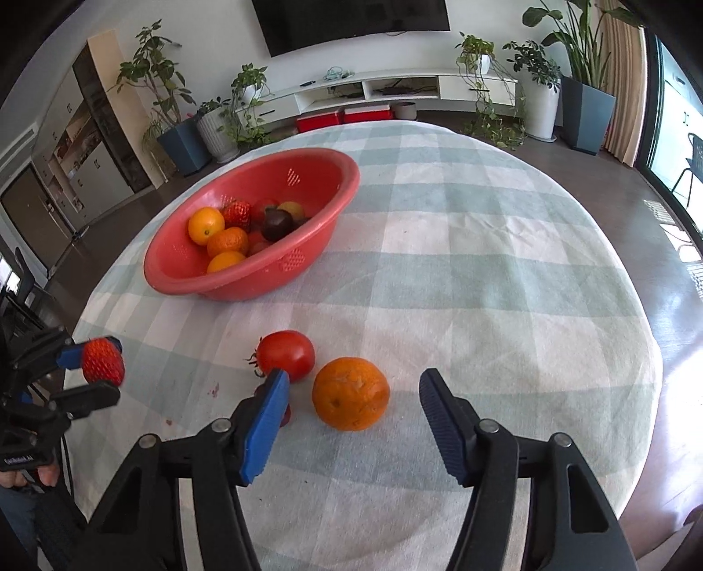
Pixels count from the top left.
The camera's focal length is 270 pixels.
<question>The point at (554, 400) from the point at (341, 85), distance? Give it in mm.</question>
<answer>2274</answer>
<question>Depth reading at the tomato seen at (285, 355)? Give it in mm.</question>
<answer>139</answer>
<question>What's the z-distance of the point at (325, 257) from the camera? Give it in mm.</question>
<answer>210</answer>
<question>nearer the camera? the point at (433, 319) or the orange seen at (351, 393)</question>
<answer>orange seen at (351, 393)</answer>
